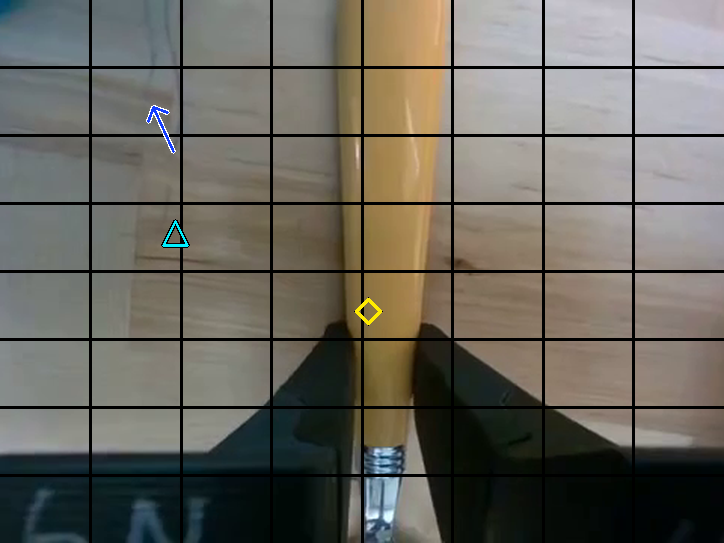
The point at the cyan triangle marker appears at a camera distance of 8.5 cm.
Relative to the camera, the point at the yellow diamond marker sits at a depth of 8.9 cm.
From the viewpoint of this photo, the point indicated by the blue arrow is 7.7 cm away.
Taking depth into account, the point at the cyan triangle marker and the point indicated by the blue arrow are 2.1 cm apart.
